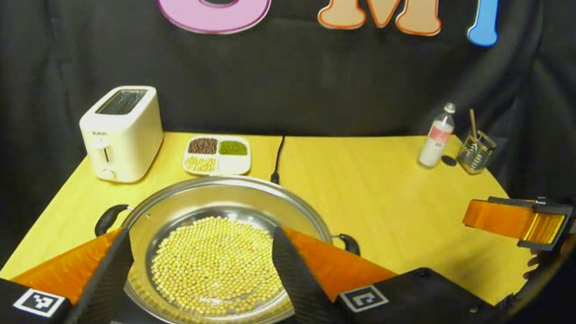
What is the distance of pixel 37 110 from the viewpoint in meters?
0.454

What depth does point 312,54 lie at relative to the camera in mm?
589

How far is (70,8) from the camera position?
1.300 feet

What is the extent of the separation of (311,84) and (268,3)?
0.236m

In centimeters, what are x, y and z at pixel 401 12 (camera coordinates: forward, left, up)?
(53.0, -30.0, 36.0)

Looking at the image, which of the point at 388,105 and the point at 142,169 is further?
the point at 388,105

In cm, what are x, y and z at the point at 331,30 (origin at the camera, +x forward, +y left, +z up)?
(55.1, -11.6, 31.7)

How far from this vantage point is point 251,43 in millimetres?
555

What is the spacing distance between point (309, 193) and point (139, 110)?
395 mm

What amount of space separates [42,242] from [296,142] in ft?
2.064

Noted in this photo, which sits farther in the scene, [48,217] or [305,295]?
[48,217]

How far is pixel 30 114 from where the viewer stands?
43.7 centimetres

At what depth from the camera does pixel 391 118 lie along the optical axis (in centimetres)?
75.0

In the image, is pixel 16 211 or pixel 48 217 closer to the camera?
pixel 48 217

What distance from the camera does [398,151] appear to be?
0.754 m

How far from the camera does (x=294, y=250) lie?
128 mm

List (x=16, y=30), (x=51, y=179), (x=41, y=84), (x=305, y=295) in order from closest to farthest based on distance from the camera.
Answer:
1. (x=305, y=295)
2. (x=16, y=30)
3. (x=41, y=84)
4. (x=51, y=179)

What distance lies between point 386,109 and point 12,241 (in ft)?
3.661

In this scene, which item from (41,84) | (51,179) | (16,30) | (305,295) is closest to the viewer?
(305,295)

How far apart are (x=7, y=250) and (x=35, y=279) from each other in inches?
30.91

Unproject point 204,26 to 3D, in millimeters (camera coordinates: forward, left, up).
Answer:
(514, 166, 331)

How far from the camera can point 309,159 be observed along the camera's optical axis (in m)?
0.675

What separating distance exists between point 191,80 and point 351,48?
0.392 meters
